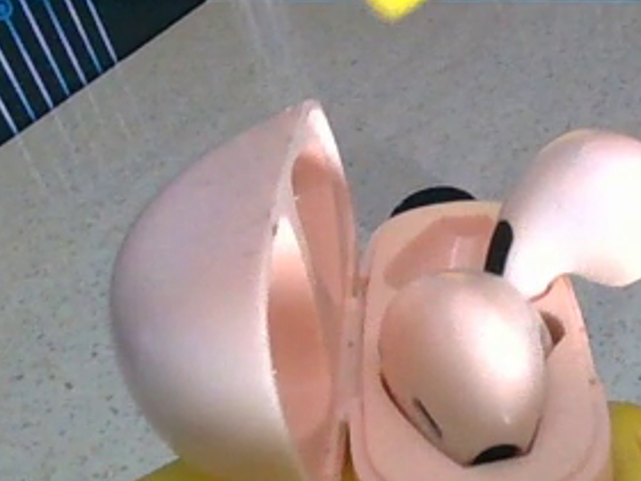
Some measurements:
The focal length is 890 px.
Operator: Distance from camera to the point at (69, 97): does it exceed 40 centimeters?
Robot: yep
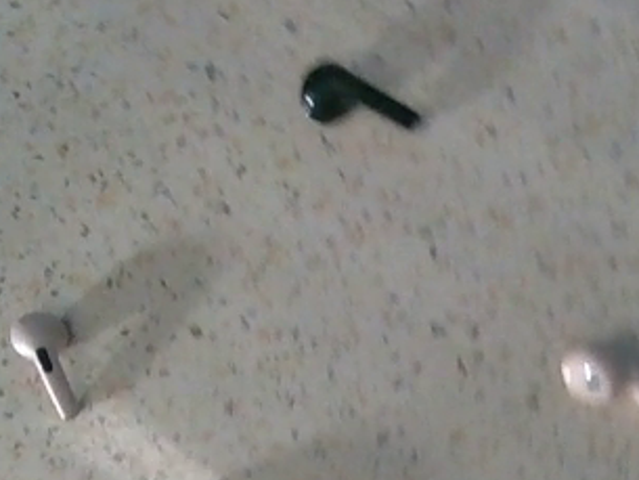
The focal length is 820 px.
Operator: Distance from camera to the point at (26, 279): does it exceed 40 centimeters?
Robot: nope
